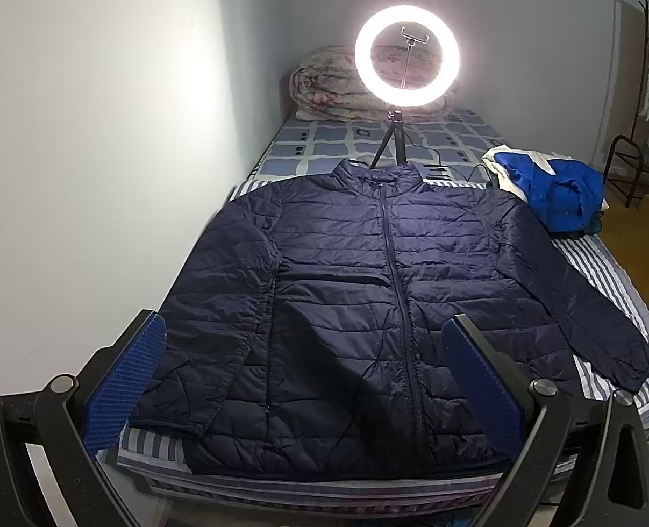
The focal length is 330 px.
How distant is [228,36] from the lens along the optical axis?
0.665 metres

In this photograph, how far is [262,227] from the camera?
680 mm

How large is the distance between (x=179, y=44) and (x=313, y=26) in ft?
3.867

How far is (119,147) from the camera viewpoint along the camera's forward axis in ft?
1.224

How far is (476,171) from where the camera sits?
0.988 m

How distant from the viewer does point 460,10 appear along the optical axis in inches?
47.50

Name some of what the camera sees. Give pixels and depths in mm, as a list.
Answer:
- rolled quilt (332, 91): 1261 mm
- wall (57, 150): 261 mm
- tripod (407, 63): 699 mm
- dark navy quilted jacket (379, 290): 537 mm

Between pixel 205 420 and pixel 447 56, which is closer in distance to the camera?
pixel 205 420

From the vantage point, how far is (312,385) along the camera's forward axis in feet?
1.386

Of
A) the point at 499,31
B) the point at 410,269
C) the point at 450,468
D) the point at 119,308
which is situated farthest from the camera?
the point at 499,31

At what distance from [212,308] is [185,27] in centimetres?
52.7

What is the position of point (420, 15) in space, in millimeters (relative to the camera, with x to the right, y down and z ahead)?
(239, -561, 580)

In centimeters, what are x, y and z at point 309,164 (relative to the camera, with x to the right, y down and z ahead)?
(-4.5, -30.6, 98.8)

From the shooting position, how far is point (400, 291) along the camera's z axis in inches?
21.07

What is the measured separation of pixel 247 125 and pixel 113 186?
61.1cm

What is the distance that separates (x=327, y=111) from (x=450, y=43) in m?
0.767

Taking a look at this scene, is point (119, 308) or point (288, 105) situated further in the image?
point (288, 105)

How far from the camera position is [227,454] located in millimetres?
340
